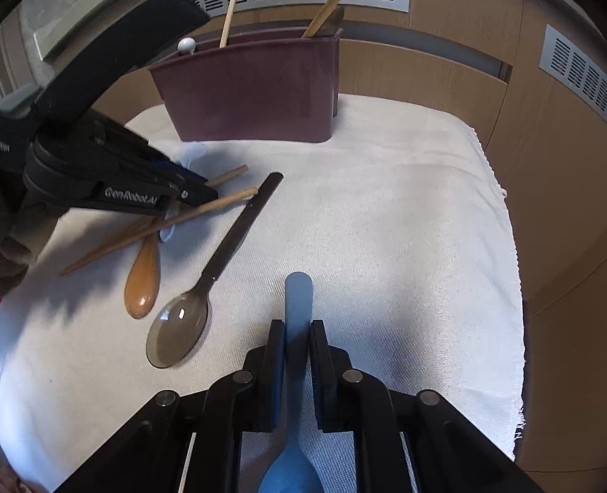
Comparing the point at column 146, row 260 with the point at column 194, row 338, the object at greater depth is the point at column 146, row 260.
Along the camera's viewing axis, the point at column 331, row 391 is 70 millimetres out.
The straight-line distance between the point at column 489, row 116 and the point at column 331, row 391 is 394 millimetres.
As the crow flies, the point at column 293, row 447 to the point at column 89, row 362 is 147 millimetres.
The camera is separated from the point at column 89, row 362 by 114 millimetres.
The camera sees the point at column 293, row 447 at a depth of 91 millimetres.
